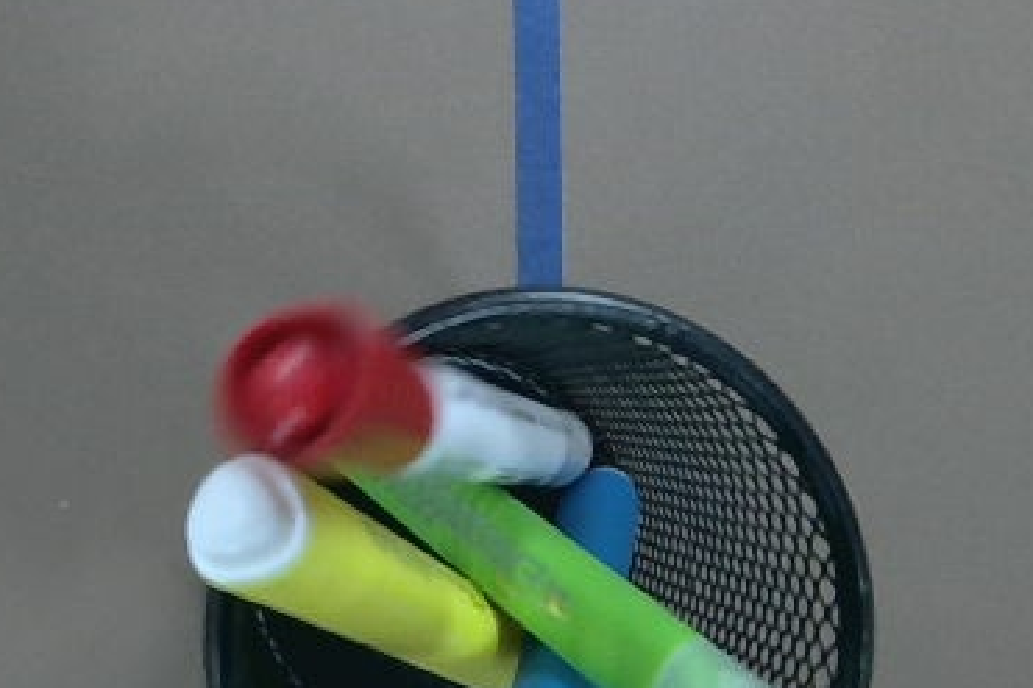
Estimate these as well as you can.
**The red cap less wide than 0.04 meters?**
yes

